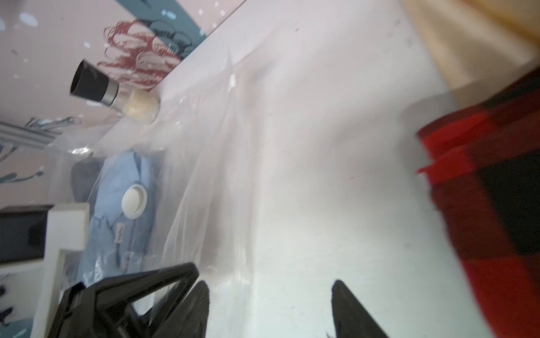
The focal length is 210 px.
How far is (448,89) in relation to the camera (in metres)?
0.166

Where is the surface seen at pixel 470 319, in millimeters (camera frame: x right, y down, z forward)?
(126, 88, 130)

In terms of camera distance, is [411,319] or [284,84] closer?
[411,319]

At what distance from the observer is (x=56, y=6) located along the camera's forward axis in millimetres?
383

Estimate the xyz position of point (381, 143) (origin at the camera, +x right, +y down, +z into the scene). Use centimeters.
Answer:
(9.7, -2.1, 18.3)

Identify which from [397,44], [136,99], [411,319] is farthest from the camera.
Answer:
[136,99]

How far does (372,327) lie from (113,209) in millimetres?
483

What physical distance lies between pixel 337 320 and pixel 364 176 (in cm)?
12.1

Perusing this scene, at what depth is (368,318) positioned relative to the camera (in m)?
0.071

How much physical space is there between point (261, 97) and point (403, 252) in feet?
0.724

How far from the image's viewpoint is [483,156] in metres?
0.107

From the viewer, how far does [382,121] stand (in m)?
0.187

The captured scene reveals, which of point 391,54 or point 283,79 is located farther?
point 283,79

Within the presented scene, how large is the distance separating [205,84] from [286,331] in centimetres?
35.1

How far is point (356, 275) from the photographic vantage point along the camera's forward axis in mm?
169

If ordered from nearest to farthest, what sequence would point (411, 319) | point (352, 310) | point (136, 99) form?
point (352, 310) → point (411, 319) → point (136, 99)

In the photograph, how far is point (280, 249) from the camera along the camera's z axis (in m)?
0.210

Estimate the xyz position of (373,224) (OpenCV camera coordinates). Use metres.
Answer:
(0.085, 0.043, 0.171)

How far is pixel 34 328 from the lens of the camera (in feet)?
0.435

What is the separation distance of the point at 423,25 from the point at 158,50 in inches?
19.76

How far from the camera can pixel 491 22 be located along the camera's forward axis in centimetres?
15.3

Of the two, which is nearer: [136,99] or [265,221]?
[265,221]

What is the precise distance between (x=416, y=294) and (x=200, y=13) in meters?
0.525
